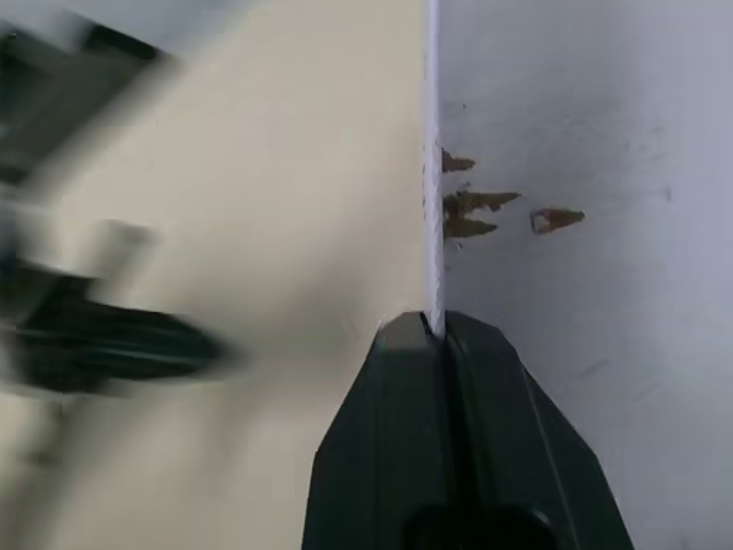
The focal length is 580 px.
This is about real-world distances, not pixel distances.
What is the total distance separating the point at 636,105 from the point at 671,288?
4.9cm

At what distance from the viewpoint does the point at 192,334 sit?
27.9cm

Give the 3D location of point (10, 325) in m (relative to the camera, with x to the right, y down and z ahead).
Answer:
(-0.149, 0.021, 0.240)

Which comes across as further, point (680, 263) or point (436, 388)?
point (680, 263)

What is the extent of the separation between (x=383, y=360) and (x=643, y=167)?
0.314ft

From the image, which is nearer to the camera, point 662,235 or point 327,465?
point 327,465

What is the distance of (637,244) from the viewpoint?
12.9 centimetres

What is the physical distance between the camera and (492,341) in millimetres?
78

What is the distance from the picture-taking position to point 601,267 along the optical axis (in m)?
0.128

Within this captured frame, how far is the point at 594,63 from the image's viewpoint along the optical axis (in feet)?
0.496

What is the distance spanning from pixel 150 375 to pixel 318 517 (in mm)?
232

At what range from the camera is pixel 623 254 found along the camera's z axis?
0.422 ft

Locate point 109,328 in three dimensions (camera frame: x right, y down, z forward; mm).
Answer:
(-116, 25, 261)

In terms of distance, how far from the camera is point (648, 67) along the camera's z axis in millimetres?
148

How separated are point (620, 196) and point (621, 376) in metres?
0.043

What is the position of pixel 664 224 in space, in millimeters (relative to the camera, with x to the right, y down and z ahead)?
(69, -12, 130)

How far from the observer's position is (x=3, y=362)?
0.246 meters

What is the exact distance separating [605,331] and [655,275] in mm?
18

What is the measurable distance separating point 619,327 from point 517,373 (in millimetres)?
62

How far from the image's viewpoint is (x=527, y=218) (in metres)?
0.134
